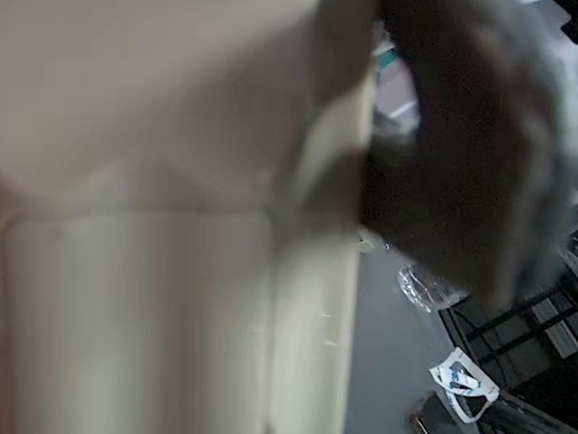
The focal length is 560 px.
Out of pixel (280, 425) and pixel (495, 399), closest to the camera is pixel (280, 425).
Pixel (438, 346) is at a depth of 84.1 cm.
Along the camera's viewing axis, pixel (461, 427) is 74.2 cm out.
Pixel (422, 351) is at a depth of 80.0 cm.
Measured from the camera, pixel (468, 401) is 78.1 cm away.
